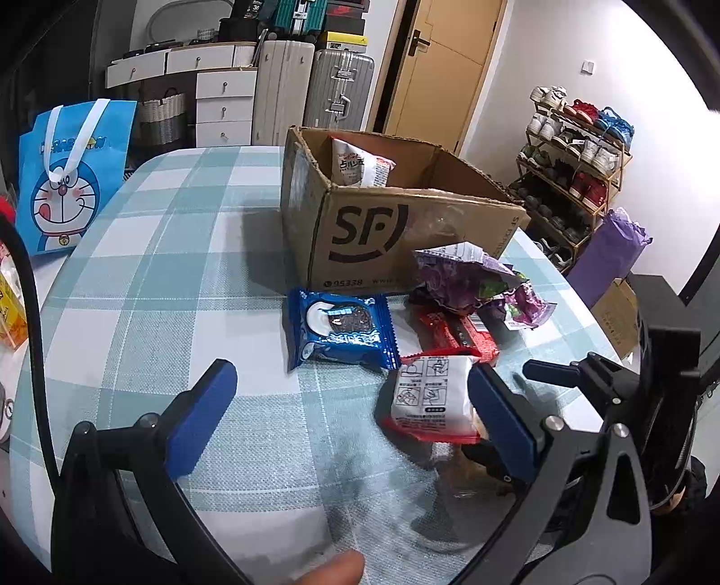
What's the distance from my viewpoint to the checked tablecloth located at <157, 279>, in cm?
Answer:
23.3 centimetres.
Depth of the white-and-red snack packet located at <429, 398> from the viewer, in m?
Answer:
0.168 metres.
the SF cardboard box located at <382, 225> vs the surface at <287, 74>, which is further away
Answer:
The surface at <287, 74>.
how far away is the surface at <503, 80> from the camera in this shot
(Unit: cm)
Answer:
172.2 centimetres.
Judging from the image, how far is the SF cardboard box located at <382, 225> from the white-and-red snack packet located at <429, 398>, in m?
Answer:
0.136 metres.
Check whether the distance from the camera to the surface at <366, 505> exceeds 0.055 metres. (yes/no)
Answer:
Yes.
